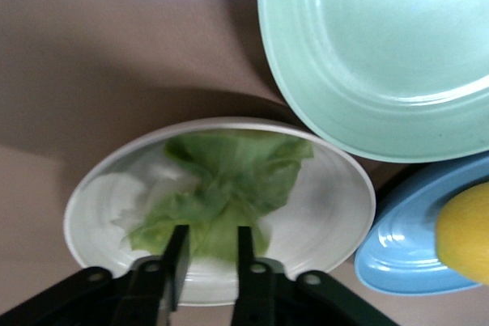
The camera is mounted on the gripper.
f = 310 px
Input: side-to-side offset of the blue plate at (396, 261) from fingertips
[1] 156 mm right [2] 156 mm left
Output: [1] 156 mm right
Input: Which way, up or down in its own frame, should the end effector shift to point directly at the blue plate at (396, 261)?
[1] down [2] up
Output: [1] down
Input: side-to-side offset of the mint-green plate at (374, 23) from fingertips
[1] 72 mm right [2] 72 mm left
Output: [1] 72 mm right
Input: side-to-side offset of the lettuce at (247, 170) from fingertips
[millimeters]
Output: 19 mm right.
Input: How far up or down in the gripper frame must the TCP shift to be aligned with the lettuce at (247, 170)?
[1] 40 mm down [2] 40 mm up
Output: [2] 40 mm up
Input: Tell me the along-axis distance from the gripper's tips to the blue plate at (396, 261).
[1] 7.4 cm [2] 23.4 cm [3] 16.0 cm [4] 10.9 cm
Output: [4] 10.9 cm
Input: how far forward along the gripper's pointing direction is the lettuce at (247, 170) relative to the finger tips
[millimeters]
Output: 22 mm.
